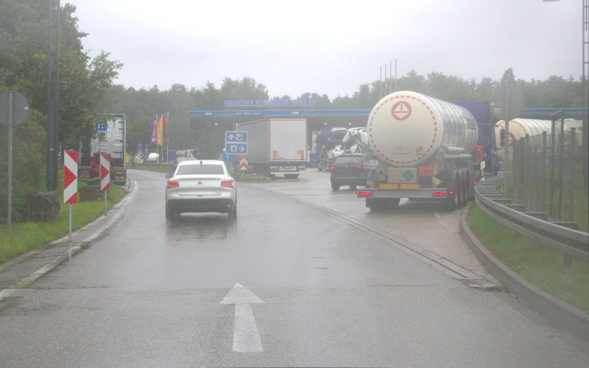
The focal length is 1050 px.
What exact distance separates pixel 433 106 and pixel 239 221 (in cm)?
652

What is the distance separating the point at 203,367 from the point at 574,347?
310 cm

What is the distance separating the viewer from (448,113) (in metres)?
28.0

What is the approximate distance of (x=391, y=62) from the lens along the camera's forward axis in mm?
28152

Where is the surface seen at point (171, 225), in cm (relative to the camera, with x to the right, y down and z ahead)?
(-280, 104, 2422)

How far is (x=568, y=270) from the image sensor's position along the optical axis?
12816mm

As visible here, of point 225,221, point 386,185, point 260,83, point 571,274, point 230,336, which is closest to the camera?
point 230,336

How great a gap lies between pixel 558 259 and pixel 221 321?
546 centimetres

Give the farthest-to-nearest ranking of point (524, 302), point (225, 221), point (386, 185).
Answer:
1. point (386, 185)
2. point (225, 221)
3. point (524, 302)

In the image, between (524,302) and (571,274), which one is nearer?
(524,302)

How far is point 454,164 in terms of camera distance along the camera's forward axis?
31119 millimetres

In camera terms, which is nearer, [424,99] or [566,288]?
[566,288]

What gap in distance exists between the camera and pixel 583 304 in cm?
1035

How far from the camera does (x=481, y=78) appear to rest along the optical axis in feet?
91.2

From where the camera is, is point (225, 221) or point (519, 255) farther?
point (225, 221)

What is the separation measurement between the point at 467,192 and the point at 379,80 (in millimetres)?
4046

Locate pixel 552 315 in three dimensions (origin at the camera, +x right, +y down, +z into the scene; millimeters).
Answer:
(2685, 1381, 10832)

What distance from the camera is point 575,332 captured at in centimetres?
961

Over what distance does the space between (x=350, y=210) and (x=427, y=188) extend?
2.19 m

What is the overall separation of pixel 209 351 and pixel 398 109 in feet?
66.3

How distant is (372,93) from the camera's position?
28.3 meters

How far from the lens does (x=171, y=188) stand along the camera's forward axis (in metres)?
25.0

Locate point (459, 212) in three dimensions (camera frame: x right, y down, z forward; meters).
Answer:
(4.39, 0.83, 27.66)
